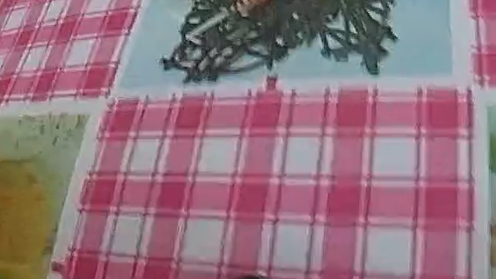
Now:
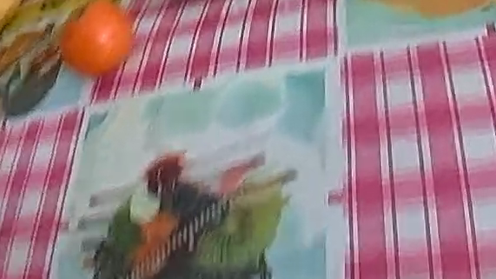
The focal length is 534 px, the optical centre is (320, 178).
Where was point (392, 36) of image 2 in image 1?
out of view
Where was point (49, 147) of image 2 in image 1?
out of view
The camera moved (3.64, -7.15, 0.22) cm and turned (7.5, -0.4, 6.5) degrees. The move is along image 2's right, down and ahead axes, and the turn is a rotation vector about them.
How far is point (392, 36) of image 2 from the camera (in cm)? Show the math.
In image 1: out of view, so can't triangulate
Depth by eye ~ 20.9 cm
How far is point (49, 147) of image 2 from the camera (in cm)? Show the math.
In image 1: out of view, so can't triangulate
Depth by eye ~ 23.4 cm
